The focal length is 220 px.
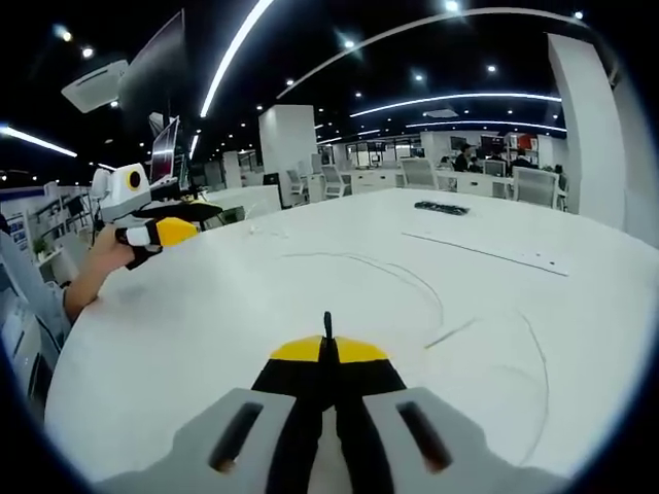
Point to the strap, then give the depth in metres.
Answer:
(441,208), 0.508 metres

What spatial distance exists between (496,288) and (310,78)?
459.4 cm

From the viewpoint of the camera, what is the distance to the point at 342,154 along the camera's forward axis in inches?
209.16

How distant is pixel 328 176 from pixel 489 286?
347.7 cm

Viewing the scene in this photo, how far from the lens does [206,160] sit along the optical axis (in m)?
4.775

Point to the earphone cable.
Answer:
(415,275)

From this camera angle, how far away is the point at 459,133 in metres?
4.337

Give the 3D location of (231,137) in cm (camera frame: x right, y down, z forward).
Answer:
(-259.0, -288.7, 490.0)

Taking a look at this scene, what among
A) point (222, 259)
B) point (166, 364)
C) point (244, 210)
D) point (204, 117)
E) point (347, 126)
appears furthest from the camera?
point (347, 126)

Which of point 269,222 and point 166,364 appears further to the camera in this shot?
point 269,222

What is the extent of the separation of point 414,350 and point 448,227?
31.5 centimetres

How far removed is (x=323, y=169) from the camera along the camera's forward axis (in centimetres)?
348.5

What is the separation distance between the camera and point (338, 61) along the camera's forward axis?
2.747m

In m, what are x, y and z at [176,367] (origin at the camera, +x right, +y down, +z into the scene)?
(-0.125, 0.101, 0.126)

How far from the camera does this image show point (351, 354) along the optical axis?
96 millimetres

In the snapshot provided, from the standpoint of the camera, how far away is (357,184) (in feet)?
9.957

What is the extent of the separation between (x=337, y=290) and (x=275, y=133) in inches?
182.24

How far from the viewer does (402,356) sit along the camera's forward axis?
13.1 centimetres
